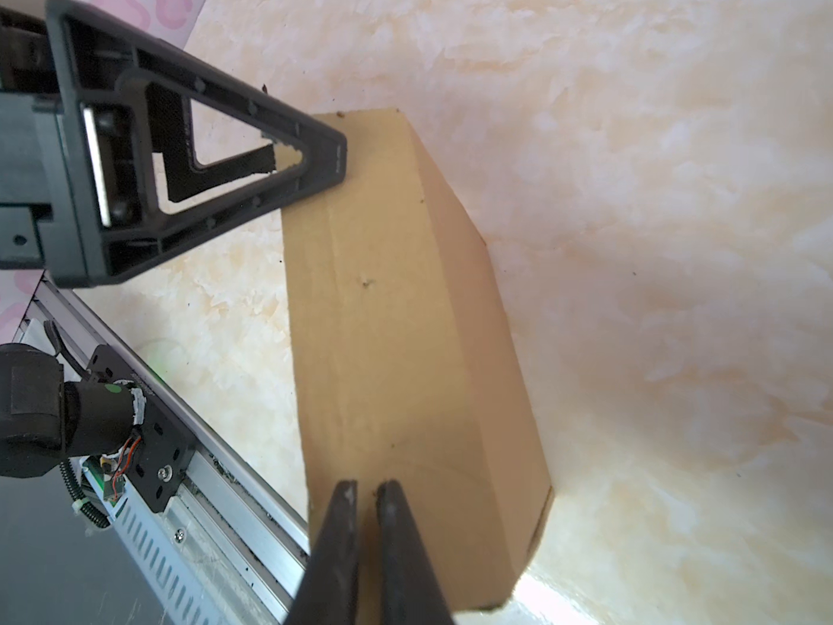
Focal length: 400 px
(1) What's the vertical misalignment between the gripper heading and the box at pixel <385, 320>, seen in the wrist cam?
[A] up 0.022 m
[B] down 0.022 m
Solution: [A] up 0.022 m
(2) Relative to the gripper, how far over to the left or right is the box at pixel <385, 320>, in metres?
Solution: right 0.007 m
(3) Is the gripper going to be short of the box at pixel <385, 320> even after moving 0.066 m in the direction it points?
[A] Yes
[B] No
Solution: [B] No
